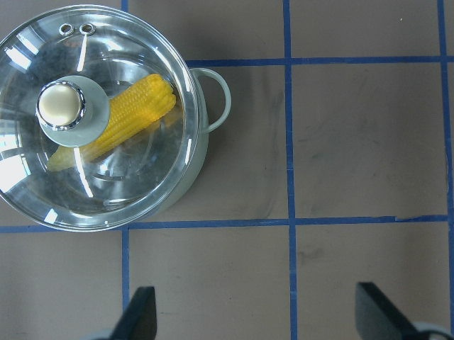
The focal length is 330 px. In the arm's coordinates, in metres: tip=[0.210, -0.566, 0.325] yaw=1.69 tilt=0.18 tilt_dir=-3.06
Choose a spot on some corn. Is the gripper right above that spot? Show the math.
Corn: pixel (149, 99)
Going straight down, the gripper lands at: (237, 227)
Gap right in the picture ~ -0.103 m
Gap up in the picture ~ 0.162 m
Picture right, in the arm's axes = (cos(yaw), sin(yaw)) = (cos(1.69), sin(1.69)) = (-0.119, 0.993)
Picture up, in the arm's axes = (-sin(yaw), cos(yaw)) = (-0.993, -0.119)
Move = gap right * picture right + gap up * picture up = -0.103 * (-0.119, 0.993) + 0.162 * (-0.993, -0.119) = (-0.149, -0.122) m
New position = tip + move = (0.210, -0.566) + (-0.149, -0.122) = (0.061, -0.688) m
Distance to move = sqrt((-0.149)**2 + (-0.122)**2) = 0.193 m
Lined up (within 0.02 m)? 0.193 >= 0.02, so no
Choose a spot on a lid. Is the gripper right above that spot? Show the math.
Lid: pixel (73, 49)
Going straight down, the gripper lands at: (237, 227)
Gap right in the picture ~ -0.192 m
Gap up in the picture ~ 0.222 m
Picture right, in the arm's axes = (cos(yaw), sin(yaw)) = (cos(1.69), sin(1.69)) = (-0.119, 0.993)
Picture up, in the arm's axes = (-sin(yaw), cos(yaw)) = (-0.993, -0.119)
Move = gap right * picture right + gap up * picture up = -0.192 * (-0.119, 0.993) + 0.222 * (-0.993, -0.119) = (-0.198, -0.217) m
New position = tip + move = (0.210, -0.566) + (-0.198, -0.217) = (0.012, -0.783) m
Distance to move = sqrt((-0.198)**2 + (-0.217)**2) = 0.294 m
Lined up (within 0.02 m)? 0.294 >= 0.02, so no
